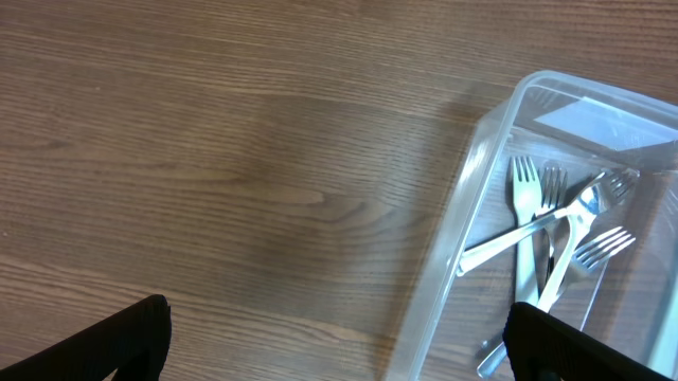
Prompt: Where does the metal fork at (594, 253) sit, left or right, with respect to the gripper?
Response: Right

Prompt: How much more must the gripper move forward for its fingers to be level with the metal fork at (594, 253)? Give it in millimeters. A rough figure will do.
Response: Approx. 195 millimeters

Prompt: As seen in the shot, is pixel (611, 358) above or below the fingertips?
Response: Below

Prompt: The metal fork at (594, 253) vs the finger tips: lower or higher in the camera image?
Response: Higher

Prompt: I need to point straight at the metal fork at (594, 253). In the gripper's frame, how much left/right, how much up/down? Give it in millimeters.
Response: Right: 241 millimeters, down: 123 millimeters

